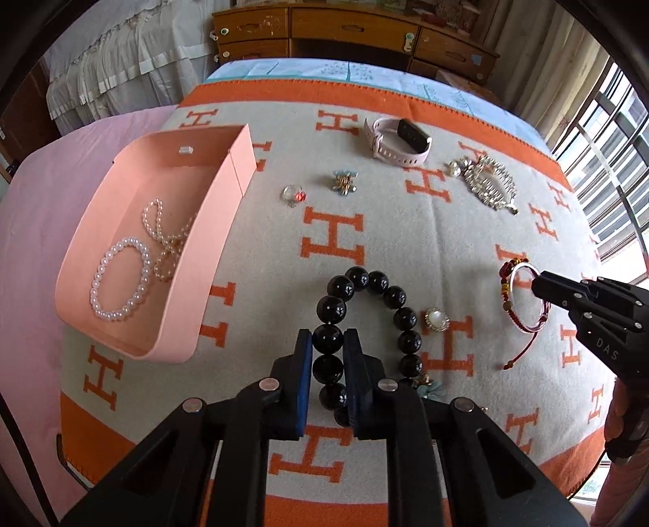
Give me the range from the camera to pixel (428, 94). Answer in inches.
About 11.3 in from the camera.
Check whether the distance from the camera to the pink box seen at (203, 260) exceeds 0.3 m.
Nope
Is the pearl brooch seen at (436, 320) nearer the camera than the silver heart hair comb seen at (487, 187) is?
Yep
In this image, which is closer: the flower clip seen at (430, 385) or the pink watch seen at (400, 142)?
It looks like the flower clip is nearer.
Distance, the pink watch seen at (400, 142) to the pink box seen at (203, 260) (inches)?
Roughly 8.5 in in a straight line.
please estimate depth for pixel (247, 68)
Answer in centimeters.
29.8 cm or so.
